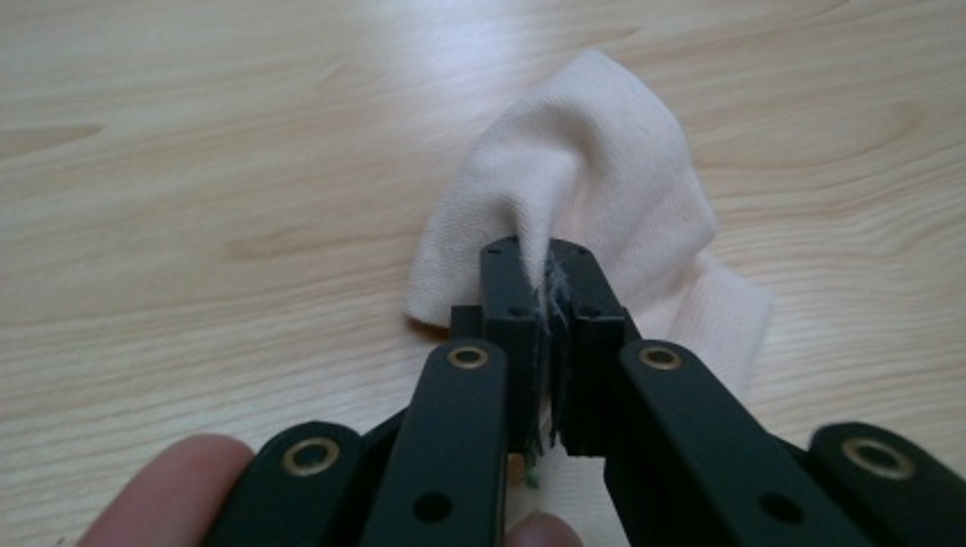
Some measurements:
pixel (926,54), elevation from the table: 0 mm
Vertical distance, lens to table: 107 mm
